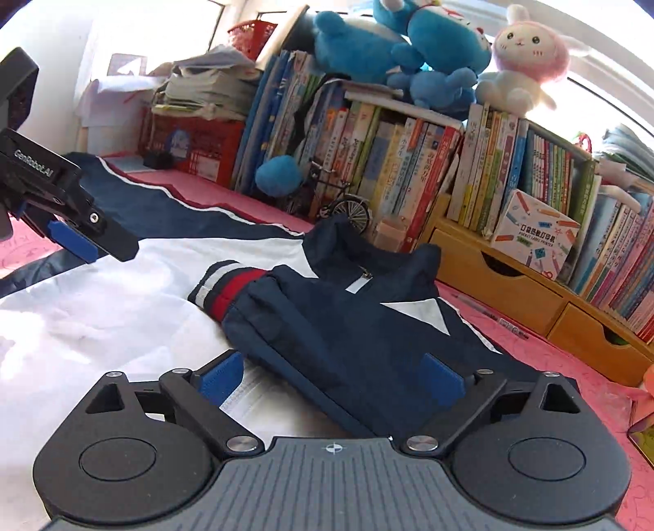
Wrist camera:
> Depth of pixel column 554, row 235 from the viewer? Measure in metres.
It's roughly 0.349 metres from the lens.
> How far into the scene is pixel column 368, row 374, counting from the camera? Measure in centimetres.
Estimated at 21.1 centimetres.
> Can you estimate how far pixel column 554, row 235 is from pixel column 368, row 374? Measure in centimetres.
The distance is about 34.2 centimetres.
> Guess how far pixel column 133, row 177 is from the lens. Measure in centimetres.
That's 45.7 centimetres.
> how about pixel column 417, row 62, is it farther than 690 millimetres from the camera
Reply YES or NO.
NO
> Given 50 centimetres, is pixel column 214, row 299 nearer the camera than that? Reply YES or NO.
YES
